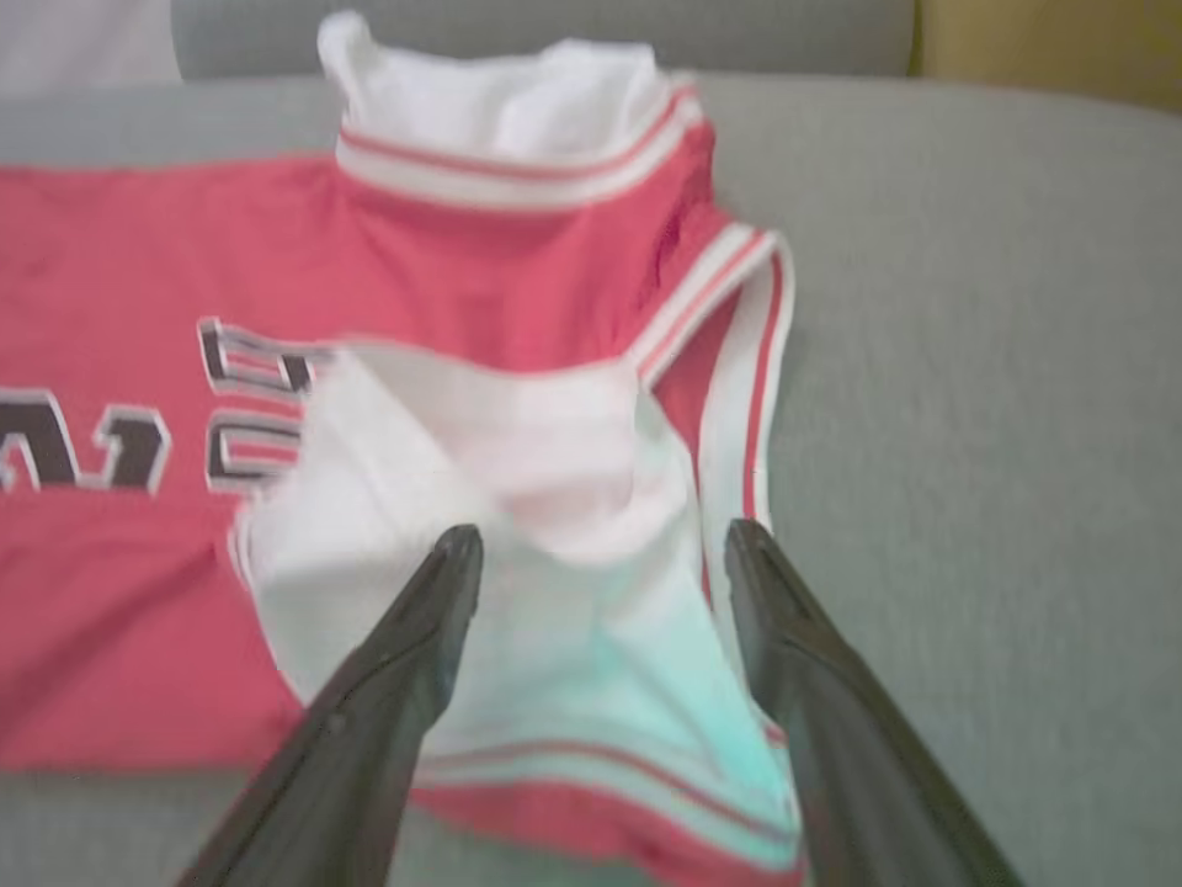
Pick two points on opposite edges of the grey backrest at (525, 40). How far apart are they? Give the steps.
Physical size ≈ 54.8 cm
Edges: (175, 40), (911, 40)
Size in the image = 911 - 175 = 736 px
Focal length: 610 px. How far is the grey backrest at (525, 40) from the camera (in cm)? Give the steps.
Distance = focal length · physical size / size in the image = 610 · 54.8 / 736 = 45.4 cm
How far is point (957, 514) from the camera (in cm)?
18.5
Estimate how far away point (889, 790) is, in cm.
6.3
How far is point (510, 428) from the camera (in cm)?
18.7
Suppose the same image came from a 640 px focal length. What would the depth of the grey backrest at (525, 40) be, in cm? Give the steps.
Distance = focal length · physical size / size in the image = 640 · 54.8 / 736 = 47.7 cm
